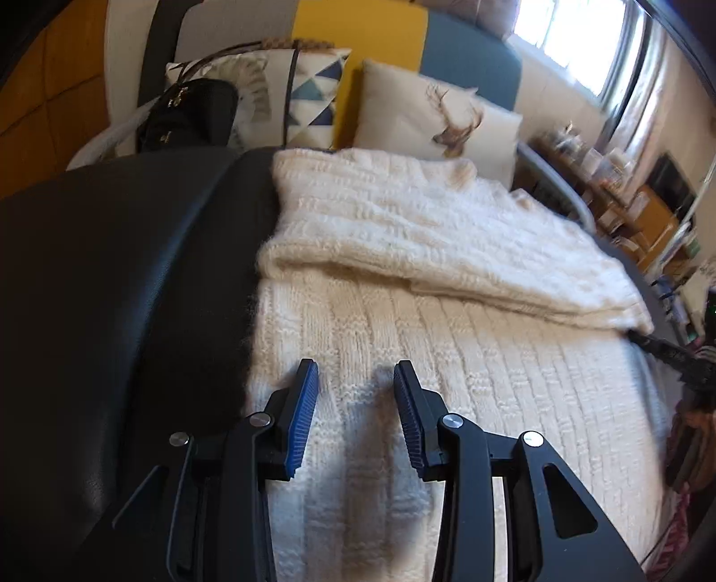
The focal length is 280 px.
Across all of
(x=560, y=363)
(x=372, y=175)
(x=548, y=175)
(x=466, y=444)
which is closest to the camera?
(x=466, y=444)

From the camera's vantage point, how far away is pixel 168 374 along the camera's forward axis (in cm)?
11.1

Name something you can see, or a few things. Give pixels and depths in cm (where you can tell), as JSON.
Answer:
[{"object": "black bag", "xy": [188, 117], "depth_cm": 41.8}, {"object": "thick folded band", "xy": [403, 224]}]

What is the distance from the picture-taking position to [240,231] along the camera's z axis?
17.8cm

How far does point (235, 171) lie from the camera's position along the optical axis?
0.769ft

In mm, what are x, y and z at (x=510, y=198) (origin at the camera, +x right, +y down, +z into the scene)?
(192, -121, 281)

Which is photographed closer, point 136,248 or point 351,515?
point 351,515

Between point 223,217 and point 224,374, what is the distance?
0.415ft

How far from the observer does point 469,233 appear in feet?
0.571

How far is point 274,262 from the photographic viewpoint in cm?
13.4

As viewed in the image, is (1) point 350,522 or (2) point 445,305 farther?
(2) point 445,305

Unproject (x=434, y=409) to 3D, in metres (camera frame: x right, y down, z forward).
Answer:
(0.027, 0.038, 0.085)

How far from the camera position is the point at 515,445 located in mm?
65

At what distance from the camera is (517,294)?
0.514ft

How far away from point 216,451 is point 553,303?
0.704 ft

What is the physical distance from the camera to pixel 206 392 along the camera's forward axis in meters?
0.110

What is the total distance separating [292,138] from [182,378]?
63.0 centimetres

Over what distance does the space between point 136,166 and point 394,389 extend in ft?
1.170
